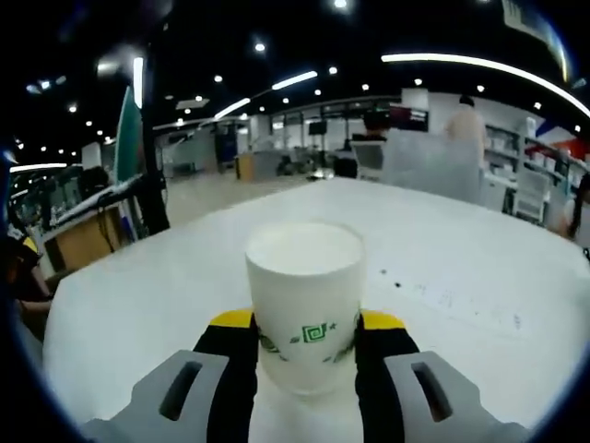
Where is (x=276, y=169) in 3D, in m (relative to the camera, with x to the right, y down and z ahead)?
(-0.791, -1.554, 5.321)

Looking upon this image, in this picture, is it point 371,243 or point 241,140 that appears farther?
point 241,140

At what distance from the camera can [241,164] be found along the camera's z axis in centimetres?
510.1

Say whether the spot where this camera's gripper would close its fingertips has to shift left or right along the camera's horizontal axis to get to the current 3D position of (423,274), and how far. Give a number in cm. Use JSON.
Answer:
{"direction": "right", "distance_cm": 16.6}

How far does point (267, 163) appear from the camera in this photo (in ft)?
16.823

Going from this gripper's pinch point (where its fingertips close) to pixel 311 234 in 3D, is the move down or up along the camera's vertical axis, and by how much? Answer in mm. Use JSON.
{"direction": "up", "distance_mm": 51}

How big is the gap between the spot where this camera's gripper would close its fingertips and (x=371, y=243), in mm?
244

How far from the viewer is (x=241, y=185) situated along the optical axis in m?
4.782

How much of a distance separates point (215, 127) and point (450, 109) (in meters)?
6.399

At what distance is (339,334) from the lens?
2.92 inches

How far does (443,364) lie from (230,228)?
448 millimetres

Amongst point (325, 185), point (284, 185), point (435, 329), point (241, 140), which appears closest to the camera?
point (435, 329)

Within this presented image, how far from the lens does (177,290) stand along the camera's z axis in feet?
0.758

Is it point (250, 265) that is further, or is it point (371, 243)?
point (371, 243)

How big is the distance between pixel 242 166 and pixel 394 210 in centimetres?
523.9

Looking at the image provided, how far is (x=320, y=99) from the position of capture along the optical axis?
480.2cm

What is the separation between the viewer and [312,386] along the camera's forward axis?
8.3 centimetres

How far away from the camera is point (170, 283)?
242mm

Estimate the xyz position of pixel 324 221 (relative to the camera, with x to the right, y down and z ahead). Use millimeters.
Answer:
(46, -8, 449)

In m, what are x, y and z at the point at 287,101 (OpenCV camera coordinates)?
(-0.501, -3.600, 4.923)

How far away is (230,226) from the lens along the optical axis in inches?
17.34

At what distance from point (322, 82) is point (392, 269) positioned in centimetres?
578.6

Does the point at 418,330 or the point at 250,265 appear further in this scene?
the point at 418,330

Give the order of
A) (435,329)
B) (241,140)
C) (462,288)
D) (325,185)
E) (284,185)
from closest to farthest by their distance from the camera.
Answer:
(435,329)
(462,288)
(325,185)
(284,185)
(241,140)

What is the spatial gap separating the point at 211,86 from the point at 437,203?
512.3 cm

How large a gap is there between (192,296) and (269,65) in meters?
4.532

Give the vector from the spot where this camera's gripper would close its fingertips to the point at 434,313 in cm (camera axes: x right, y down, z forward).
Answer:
(14.3, 5.0, 4.9)
